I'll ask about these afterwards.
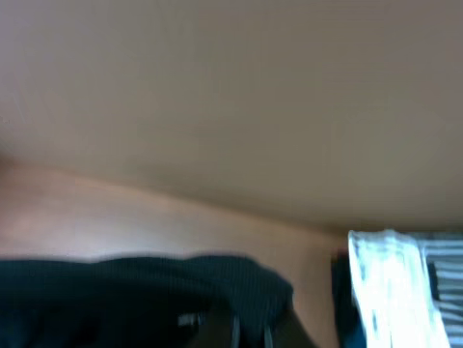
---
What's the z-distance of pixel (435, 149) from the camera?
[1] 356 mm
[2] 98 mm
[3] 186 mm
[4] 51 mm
1
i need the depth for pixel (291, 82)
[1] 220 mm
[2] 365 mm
2
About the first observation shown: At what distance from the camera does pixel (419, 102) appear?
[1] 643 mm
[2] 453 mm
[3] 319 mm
3
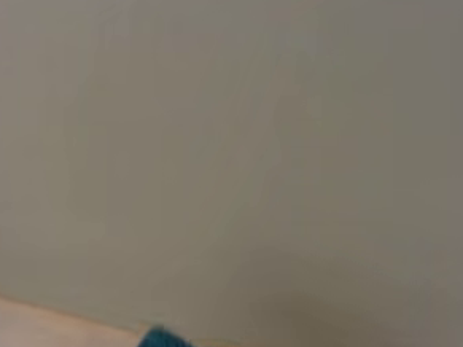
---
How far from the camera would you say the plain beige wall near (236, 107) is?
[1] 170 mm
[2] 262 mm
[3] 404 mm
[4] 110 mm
3
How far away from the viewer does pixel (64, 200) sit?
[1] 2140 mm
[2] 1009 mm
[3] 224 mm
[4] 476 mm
4
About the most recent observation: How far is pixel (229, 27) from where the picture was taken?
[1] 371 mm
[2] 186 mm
1
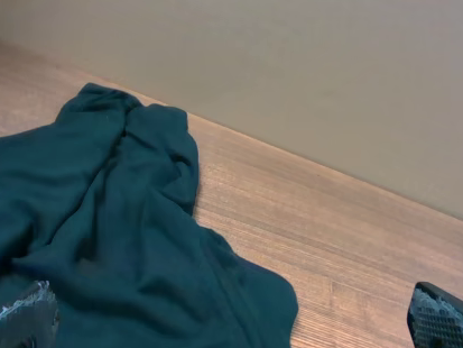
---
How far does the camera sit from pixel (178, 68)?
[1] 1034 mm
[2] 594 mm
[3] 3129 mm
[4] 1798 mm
2
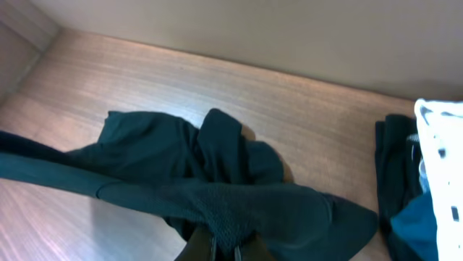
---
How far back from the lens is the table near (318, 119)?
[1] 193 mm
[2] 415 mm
2
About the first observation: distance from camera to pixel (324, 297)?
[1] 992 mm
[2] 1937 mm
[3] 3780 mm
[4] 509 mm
4
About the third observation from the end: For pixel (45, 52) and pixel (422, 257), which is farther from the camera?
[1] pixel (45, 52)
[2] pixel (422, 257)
2
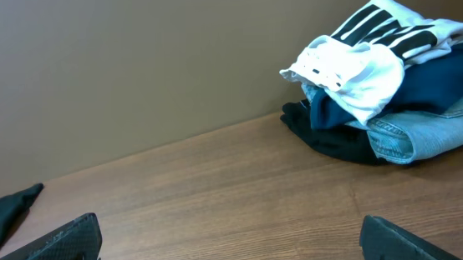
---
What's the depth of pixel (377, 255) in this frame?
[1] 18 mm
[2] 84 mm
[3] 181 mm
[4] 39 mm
2
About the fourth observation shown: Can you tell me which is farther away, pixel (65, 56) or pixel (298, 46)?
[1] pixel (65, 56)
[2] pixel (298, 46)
1
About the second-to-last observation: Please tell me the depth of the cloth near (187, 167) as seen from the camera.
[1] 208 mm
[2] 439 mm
2
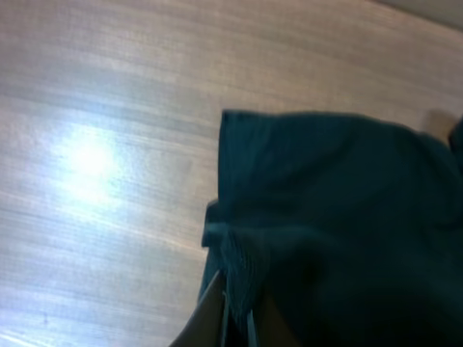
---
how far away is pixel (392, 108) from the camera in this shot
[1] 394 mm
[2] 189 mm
1
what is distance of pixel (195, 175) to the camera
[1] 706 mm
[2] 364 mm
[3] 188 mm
2
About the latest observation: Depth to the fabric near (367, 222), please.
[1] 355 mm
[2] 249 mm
1
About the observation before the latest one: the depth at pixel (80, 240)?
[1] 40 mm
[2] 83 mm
2
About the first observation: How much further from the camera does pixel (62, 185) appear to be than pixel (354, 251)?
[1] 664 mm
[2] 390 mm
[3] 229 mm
2
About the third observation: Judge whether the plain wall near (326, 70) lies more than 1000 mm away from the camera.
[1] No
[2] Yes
1
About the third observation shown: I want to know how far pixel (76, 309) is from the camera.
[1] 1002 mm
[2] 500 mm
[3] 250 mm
3
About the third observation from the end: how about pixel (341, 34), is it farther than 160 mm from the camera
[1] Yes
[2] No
1
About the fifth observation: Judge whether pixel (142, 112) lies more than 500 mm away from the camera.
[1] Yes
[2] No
1
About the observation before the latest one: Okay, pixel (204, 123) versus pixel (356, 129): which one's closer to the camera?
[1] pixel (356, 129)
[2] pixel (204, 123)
1
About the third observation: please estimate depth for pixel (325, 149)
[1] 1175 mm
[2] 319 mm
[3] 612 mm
3
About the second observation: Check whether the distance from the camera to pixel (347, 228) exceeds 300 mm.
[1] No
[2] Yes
2
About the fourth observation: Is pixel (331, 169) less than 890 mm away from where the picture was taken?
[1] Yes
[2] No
1
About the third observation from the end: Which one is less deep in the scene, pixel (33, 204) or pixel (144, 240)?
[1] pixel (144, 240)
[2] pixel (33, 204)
1
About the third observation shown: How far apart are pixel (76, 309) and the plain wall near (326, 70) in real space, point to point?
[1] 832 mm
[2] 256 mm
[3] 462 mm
3
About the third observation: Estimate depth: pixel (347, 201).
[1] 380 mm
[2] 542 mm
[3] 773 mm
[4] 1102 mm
2
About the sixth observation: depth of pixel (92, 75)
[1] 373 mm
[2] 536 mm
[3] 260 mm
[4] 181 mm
1
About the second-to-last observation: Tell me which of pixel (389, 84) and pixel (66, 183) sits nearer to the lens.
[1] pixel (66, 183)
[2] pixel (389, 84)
2
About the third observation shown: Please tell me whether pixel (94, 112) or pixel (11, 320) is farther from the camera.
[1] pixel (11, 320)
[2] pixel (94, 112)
2
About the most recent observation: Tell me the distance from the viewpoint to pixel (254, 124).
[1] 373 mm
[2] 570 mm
1
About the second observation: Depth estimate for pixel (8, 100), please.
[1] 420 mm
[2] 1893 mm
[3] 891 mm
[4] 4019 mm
1
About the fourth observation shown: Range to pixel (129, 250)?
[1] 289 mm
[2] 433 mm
2
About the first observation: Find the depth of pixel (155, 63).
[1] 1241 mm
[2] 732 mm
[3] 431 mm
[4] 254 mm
3
